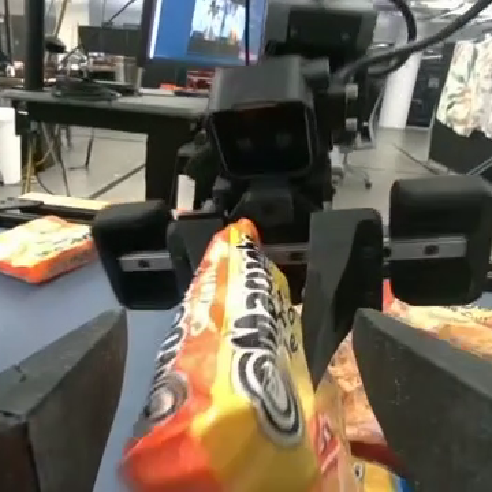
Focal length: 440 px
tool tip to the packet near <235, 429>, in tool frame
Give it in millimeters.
4 mm to the left, then 2 mm down, then 33 mm back
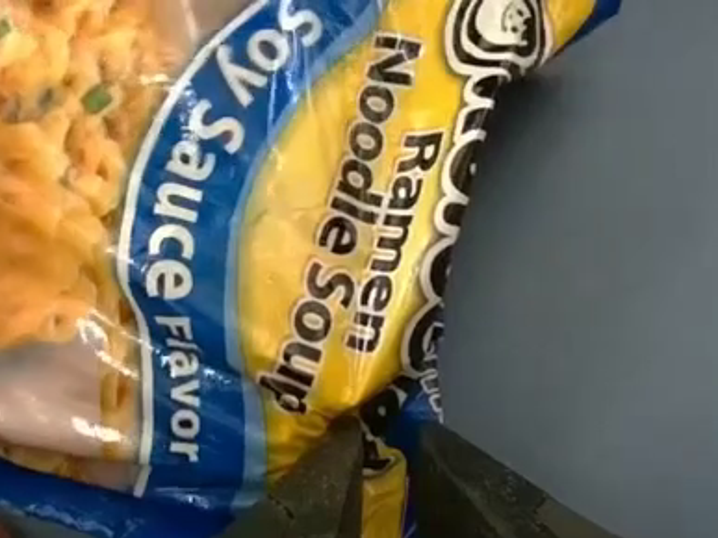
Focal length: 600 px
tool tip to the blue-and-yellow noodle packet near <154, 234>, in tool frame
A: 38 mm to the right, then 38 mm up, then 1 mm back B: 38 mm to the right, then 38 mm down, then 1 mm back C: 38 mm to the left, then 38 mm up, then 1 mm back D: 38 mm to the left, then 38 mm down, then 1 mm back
C: 38 mm to the left, then 38 mm up, then 1 mm back
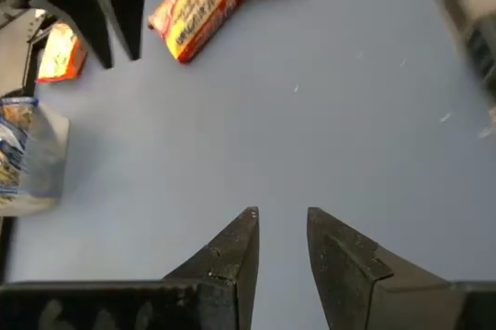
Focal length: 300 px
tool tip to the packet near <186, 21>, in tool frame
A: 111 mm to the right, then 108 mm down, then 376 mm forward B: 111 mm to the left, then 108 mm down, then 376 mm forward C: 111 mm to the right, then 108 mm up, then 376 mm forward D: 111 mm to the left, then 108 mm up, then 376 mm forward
D: 111 mm to the left, then 108 mm up, then 376 mm forward
